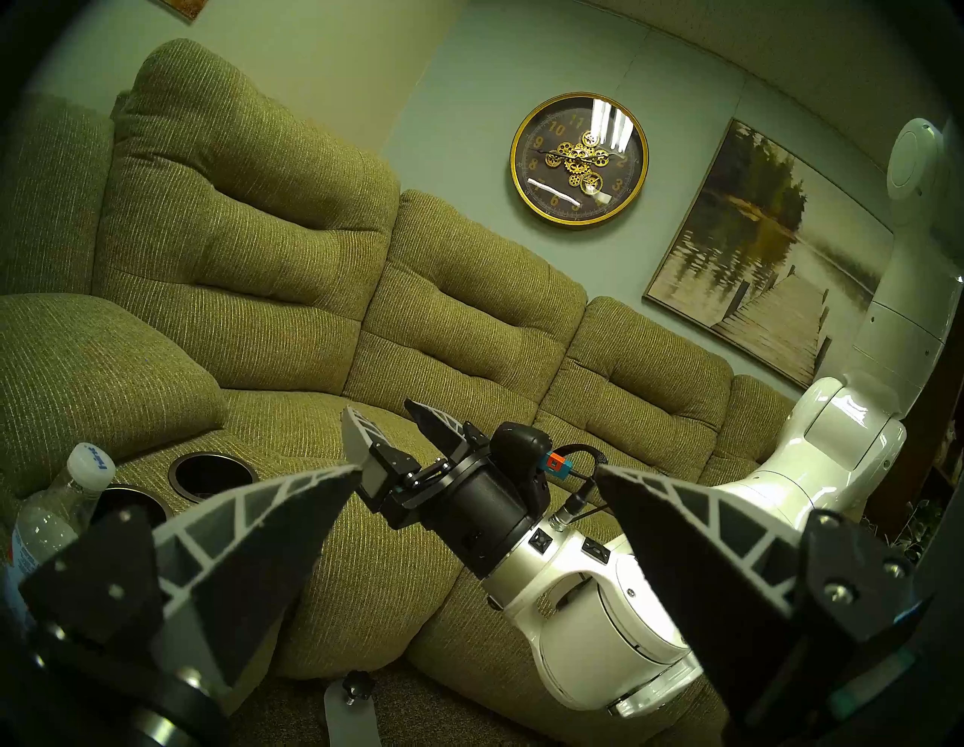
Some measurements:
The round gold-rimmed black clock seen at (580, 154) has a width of 0.60 m.
